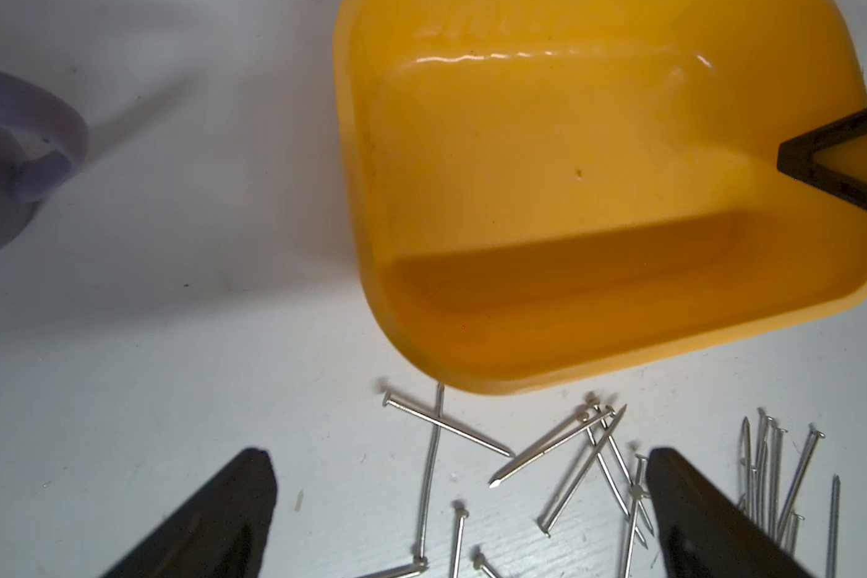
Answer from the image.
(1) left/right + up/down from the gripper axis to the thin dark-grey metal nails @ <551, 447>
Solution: It's 4.5 centimeters right and 10.2 centimeters down.
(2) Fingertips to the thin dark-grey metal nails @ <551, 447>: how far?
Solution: Estimated at 13.8 centimeters.
